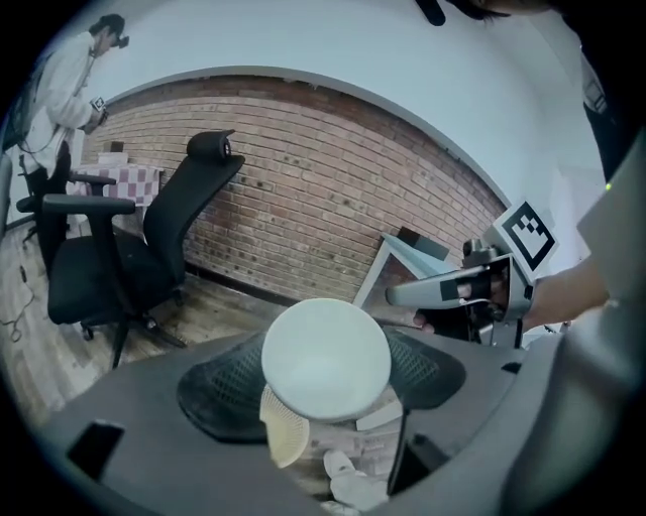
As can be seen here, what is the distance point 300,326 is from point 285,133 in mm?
949

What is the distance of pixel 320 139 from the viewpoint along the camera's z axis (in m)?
0.703

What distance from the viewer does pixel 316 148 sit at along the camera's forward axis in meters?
0.722

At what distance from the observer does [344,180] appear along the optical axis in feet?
2.594

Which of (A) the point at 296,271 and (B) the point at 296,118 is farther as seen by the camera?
(A) the point at 296,271

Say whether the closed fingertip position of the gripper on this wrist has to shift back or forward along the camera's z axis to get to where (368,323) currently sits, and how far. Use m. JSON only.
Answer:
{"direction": "back", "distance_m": 0.026}

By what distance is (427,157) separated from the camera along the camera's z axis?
2.395 ft

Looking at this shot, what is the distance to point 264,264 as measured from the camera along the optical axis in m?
0.968

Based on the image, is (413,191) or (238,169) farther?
(413,191)

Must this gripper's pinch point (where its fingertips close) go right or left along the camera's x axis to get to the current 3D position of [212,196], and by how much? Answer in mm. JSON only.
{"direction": "left", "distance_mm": 437}

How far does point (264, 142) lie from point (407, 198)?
88.3 cm

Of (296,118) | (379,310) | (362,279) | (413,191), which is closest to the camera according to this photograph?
(296,118)

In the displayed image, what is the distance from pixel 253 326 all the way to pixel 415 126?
154.4 cm

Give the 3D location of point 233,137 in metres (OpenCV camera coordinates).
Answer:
(-0.526, -0.684, 0.669)

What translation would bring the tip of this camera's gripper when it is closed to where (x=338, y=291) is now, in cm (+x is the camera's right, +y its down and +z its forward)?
(8.8, 20.2, 94.8)

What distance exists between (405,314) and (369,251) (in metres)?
0.698

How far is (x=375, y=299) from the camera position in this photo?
1.095 meters

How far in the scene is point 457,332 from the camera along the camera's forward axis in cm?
13.8

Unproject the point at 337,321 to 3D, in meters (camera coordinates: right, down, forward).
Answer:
(0.008, 0.040, 0.087)

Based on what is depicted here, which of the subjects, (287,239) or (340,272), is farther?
(340,272)

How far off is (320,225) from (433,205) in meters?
0.744

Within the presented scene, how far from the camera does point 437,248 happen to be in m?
0.765

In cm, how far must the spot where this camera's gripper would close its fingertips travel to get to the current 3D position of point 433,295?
10.0

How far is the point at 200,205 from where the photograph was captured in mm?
457

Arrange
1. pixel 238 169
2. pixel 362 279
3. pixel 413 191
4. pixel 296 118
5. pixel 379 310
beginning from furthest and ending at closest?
pixel 379 310
pixel 362 279
pixel 413 191
pixel 296 118
pixel 238 169

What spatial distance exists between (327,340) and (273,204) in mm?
875

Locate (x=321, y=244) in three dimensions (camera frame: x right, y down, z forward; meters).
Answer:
(-0.022, -0.070, 0.925)
